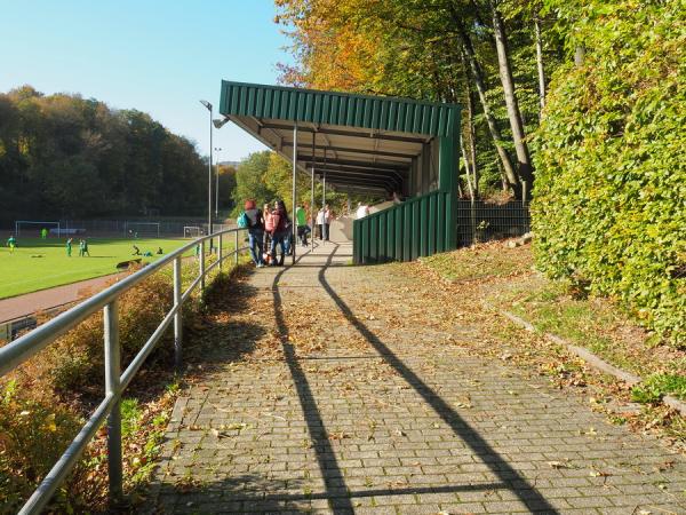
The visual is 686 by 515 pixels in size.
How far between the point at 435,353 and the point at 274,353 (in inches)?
68.6

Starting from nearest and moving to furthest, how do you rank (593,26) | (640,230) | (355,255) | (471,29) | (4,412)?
(4,412) < (640,230) < (593,26) < (355,255) < (471,29)

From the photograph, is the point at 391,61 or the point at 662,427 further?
the point at 391,61

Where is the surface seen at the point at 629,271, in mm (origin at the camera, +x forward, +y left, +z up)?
(6117, -2798, -140)

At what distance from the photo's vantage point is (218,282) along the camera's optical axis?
10.9 meters

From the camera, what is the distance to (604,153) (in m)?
6.90

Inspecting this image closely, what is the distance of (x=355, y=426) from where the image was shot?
461cm

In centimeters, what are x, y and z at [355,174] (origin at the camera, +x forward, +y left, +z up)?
(3022, -58, 400)

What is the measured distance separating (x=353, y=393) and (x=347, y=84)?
25.7 meters

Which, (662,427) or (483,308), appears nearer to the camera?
(662,427)

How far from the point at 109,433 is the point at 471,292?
8159 millimetres

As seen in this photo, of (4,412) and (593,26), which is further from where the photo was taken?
(593,26)

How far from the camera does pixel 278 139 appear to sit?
66.4ft

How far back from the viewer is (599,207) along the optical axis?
701cm

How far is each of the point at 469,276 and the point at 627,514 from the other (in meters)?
8.62

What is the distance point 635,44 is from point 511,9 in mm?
8826

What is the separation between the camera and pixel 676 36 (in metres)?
5.64

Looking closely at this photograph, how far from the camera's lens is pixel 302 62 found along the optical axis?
117 feet

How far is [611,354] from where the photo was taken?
606 centimetres

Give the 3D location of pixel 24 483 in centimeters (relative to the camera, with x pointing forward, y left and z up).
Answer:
(264, 135, -95)

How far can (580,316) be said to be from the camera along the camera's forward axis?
7.38 metres

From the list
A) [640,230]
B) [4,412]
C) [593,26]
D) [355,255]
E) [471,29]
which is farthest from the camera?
[471,29]

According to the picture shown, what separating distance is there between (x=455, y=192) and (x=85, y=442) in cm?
1352
